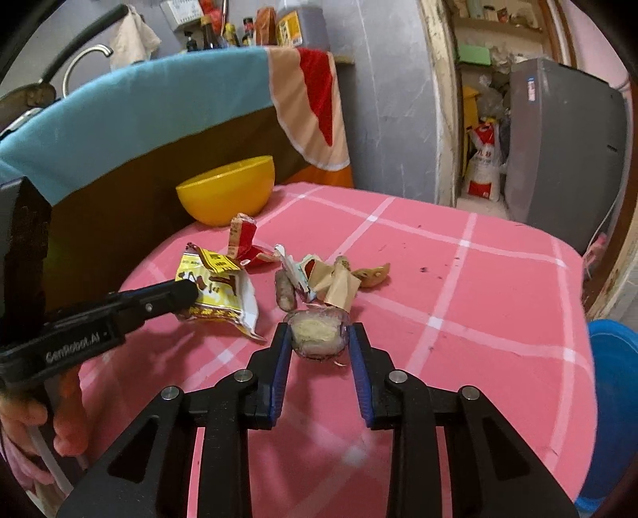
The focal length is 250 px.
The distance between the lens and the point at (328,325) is 11.7cm.
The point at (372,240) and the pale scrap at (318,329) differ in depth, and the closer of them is the pale scrap at (318,329).
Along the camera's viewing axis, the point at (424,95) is 44.9cm out.
